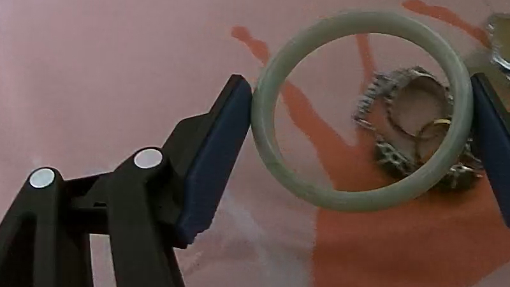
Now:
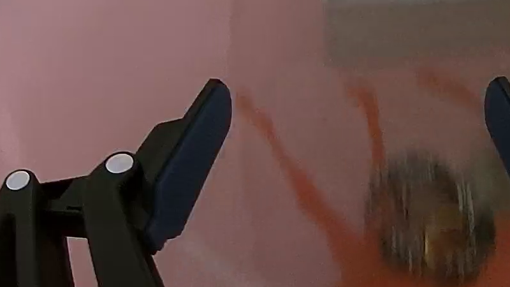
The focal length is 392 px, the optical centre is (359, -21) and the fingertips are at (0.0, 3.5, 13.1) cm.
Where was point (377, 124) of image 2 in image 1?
[368, 42]
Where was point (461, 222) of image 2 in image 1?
[451, 148]
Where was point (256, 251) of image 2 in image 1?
[247, 165]
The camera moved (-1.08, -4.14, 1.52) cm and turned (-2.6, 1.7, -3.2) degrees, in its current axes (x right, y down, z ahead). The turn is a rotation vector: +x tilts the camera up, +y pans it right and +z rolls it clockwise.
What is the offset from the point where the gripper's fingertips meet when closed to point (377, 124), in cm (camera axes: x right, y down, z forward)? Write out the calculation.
Same point in image 1: (368, 42)
Lens distortion: small
Without the rotation = (368, 42) rotated by (2.6, -1.7, 3.2) degrees = (353, 24)
Parallax in y = 24 - 124 = -100 px
Pixels from centre = 24 - (-21) = 45 px
Depth = (focal length × move down - pixels from centre × move ahead) / parallax = (392 × (-4.14) - 45 × 1.52) / (-100) = (-1622.88 - 68.4) / (-100) = -1691.28 / (-100) = 16.9 cm
Right of the camera ≈ 0.8 cm
Down from the camera ≈ 6.5 cm
From the fingertips = (right, down, depth) - fingertips = (0.8, 6.5, 16.9) - (0.0, 3.5, 13.1) = (0.8, 3.0, 3.8) cm
Would closing now pinch that exact spot? no
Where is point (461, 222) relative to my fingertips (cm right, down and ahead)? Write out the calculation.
Same point in image 1: (451, 148)
Lens distortion: too large to triangulate
Estimated depth ≈ 13.1 cm
Right of the camera ≈ 4.1 cm
Down from the camera ≈ 9.6 cm
From the fingertips = (right, down, depth) - fingertips = (4.1, 9.6, 13.1) - (0.0, 3.5, 13.1) = (4.1, 6.1, 0.0) cm
Would closing now pinch that exact spot? no
